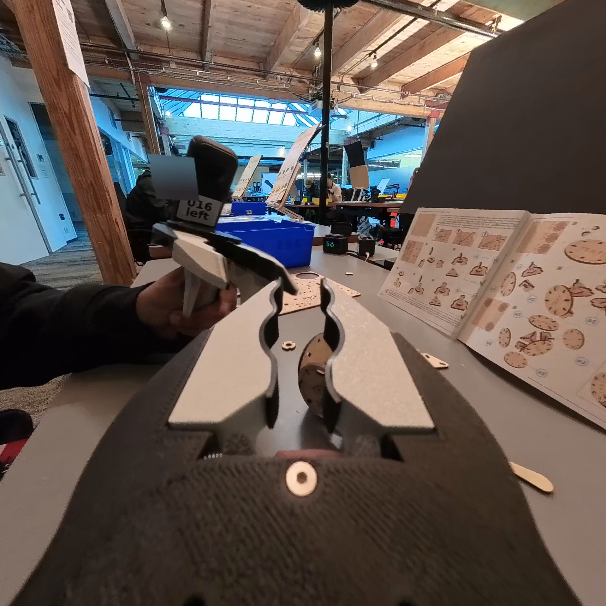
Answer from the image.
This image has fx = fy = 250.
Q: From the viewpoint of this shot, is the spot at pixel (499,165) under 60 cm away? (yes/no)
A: Yes.
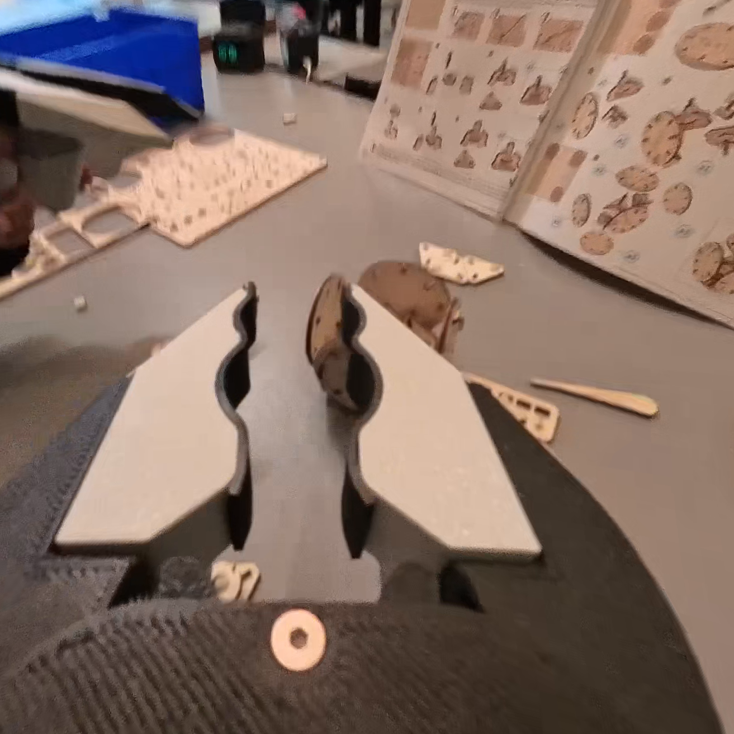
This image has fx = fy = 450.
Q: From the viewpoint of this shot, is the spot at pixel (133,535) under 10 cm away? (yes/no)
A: Yes.
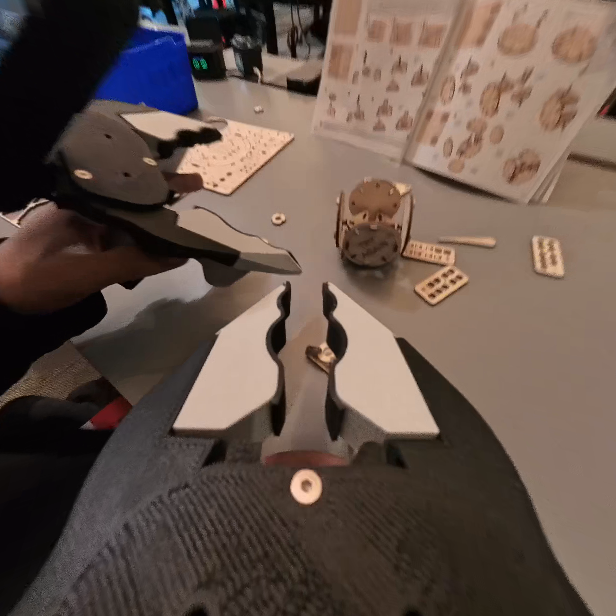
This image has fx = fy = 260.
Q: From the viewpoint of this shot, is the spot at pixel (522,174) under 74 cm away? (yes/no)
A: Yes.
